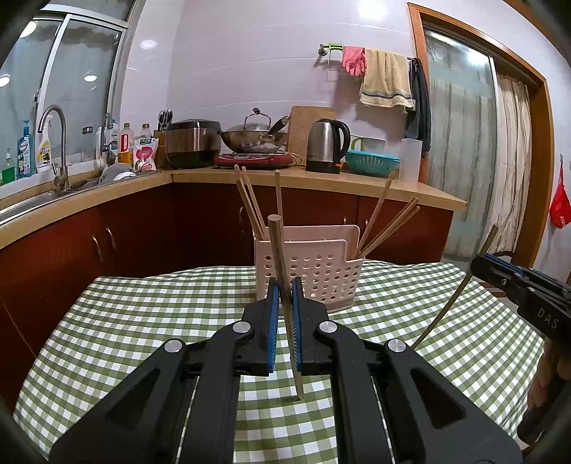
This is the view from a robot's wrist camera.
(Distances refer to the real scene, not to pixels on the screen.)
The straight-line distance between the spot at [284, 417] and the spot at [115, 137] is 52 inches.
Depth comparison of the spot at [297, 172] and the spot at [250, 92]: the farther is the spot at [250, 92].
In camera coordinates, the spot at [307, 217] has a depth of 29 inches.
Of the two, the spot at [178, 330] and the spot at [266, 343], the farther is the spot at [178, 330].
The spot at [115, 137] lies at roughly 33 inches from the camera.
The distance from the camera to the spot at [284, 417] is 7 inches.
